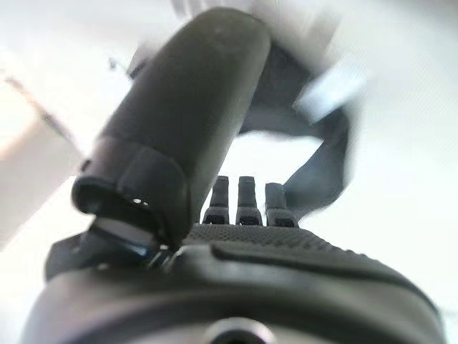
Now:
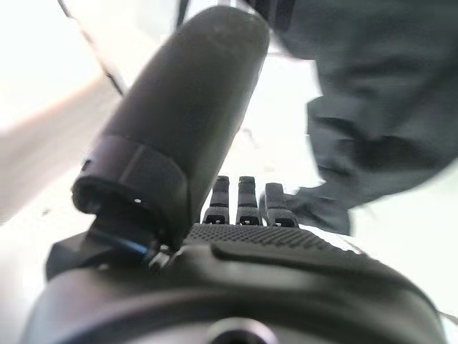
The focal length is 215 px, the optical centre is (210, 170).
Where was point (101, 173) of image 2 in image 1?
on the gripper
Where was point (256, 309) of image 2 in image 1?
on the gripper
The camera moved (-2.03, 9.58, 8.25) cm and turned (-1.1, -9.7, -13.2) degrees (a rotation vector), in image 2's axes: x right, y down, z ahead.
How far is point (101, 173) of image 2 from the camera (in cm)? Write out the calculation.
Same point in image 1: it moves with the camera, so can't triangulate
Estimated depth ≈ 5.0 cm
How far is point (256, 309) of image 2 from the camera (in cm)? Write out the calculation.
Same point in image 1: it moves with the camera, so can't triangulate
Estimated depth ≈ 4.7 cm
